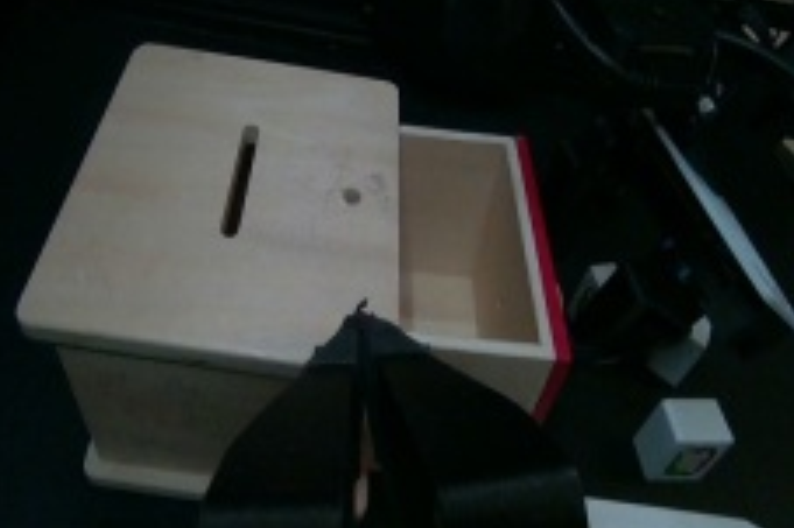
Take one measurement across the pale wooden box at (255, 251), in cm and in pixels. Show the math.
Actual span ≈ 23.6 cm
Edge pixels: (20, 306), (534, 186)
Apparent span = √((534 − 20)² + (306 − 186)²) = 528 px
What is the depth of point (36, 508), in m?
0.272
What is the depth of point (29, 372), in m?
0.311
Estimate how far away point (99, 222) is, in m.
0.232
